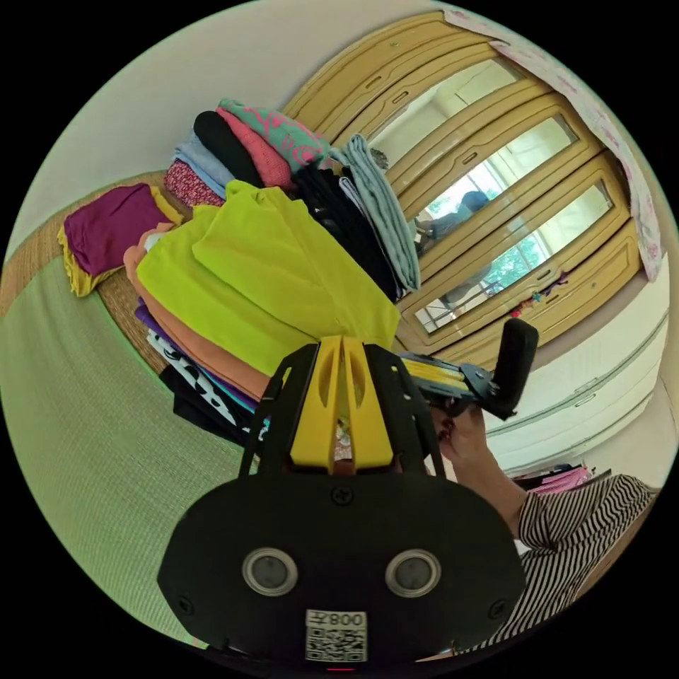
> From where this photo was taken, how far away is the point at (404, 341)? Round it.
1.35 m
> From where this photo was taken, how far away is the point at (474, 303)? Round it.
1.10 m
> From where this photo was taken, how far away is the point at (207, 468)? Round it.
0.27 m
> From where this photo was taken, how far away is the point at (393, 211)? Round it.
0.43 m
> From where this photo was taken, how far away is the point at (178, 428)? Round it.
0.27 m
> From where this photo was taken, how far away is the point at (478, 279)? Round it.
1.04 m
